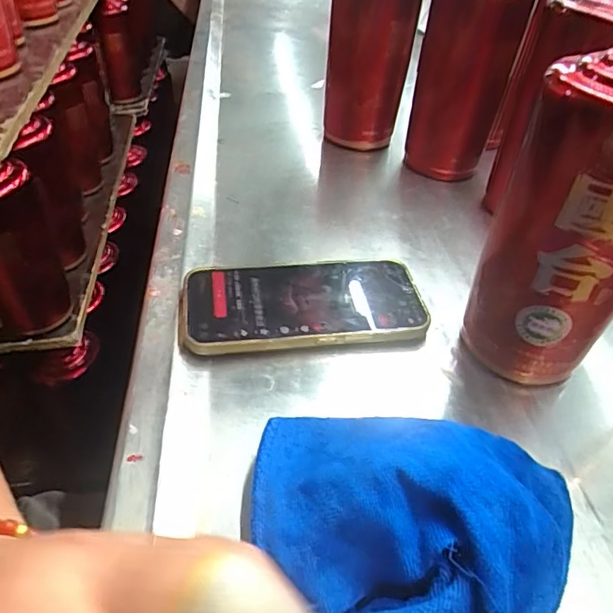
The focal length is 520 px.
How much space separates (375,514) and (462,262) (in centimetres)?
25.0

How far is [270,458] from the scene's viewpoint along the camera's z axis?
254 mm

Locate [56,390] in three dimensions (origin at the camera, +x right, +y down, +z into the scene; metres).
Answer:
(-0.271, 0.091, 0.565)

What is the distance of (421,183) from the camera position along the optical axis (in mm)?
492

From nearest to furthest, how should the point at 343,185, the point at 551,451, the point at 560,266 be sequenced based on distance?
the point at 560,266
the point at 551,451
the point at 343,185

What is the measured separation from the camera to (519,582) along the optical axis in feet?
0.62

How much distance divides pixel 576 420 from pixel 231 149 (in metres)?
0.99

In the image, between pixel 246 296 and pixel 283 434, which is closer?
pixel 283 434

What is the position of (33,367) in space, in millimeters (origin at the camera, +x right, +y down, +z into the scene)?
(-295, 66, 565)

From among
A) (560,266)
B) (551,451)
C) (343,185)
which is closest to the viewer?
(560,266)

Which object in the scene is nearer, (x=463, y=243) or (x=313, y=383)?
(x=313, y=383)

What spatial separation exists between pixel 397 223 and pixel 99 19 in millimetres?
672

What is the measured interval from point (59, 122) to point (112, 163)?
0.19m

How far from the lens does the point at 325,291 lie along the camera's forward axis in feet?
1.16

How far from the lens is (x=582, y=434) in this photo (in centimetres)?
29.4

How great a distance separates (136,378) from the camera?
30.0cm

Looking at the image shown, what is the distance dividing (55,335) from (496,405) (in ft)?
1.47

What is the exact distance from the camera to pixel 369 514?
199 millimetres

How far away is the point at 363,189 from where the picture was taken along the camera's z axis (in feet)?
1.59

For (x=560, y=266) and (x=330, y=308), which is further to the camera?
(x=330, y=308)

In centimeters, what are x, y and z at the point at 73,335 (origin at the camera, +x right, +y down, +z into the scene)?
(-24.7, 3.1, 55.5)

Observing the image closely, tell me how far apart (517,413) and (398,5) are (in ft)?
1.49

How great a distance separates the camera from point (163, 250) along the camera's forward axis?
15.32 inches
